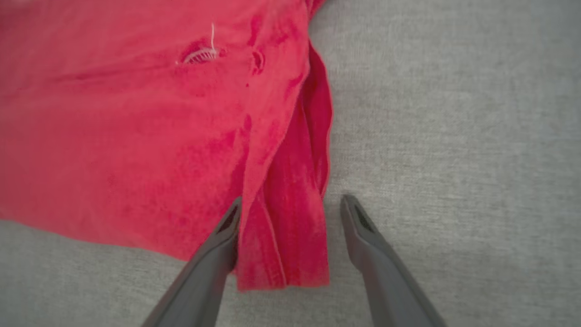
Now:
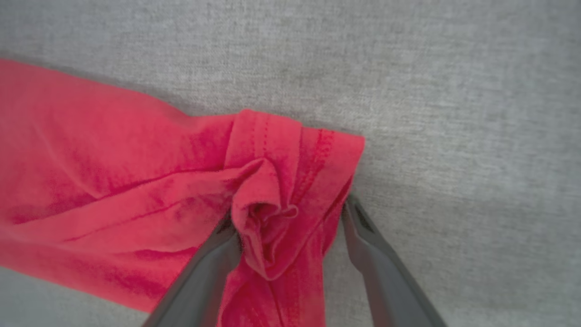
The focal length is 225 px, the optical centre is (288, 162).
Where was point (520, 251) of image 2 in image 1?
out of view
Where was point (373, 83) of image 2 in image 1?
[391, 180]
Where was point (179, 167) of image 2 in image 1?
hidden
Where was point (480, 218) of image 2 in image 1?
[505, 298]
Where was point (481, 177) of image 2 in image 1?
[497, 259]
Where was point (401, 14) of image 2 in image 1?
[405, 128]
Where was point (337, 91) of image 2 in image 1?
[361, 188]
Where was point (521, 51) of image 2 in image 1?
[505, 151]
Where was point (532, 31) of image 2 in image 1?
[510, 136]
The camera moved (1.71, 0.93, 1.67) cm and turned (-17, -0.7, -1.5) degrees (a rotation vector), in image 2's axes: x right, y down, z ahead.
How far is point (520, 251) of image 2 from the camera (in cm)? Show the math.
In image 1: out of view, so can't triangulate
Depth ≈ 8.4 cm
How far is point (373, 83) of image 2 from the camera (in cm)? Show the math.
In image 1: (391, 180)
Lens distortion: small
With the camera's turn undone = (391, 180) rotated by (17, 0.7, 1.5) degrees = (397, 115)
Shift in y = 115 - 83 = 32 px
Pixels from centre = 115 - 162 = -47 px
Depth = (focal length * move down - pixels from centre * move ahead) / shift = (225 * 0.93 - (-47) * 1.67) / 32 = (209.25 - (-78.49)) / 32 = 287.74 / 32 = 9.0 cm
